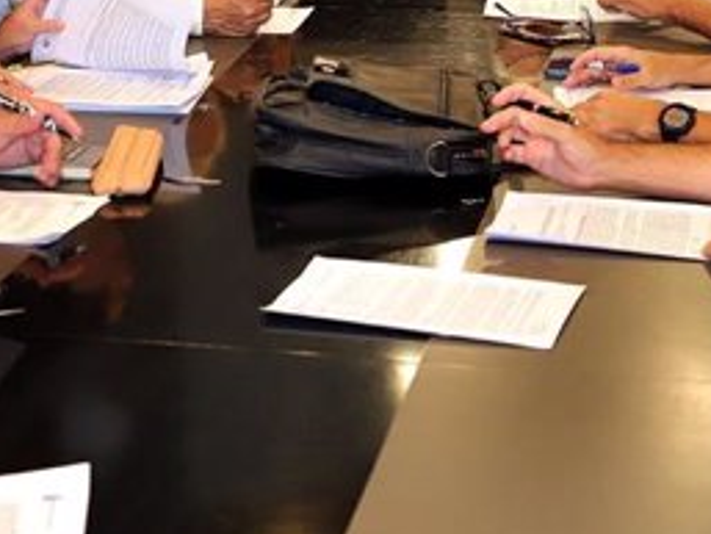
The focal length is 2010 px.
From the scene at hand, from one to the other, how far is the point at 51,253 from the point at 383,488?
73 cm

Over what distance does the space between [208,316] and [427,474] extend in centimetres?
45

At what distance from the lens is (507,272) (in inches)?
91.0

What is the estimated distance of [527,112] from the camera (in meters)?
2.74

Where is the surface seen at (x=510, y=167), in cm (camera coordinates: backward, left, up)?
(-275, -21, 14)

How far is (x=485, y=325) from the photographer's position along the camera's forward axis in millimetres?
2117

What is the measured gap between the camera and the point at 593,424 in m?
1.89

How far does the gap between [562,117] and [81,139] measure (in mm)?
680

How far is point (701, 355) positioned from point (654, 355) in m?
0.05

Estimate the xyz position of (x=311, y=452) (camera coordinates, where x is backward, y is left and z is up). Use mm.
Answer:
(-1802, 40, -164)

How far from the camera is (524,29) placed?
3557 millimetres

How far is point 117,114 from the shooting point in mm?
2967

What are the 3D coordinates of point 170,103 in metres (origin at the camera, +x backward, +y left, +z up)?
(-2.98, 0.28, 0.24)

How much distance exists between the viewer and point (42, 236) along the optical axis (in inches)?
92.6

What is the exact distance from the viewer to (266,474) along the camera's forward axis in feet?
5.74

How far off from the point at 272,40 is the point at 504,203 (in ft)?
3.56

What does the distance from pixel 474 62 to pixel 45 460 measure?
5.63 feet

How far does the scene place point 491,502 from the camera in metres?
1.72
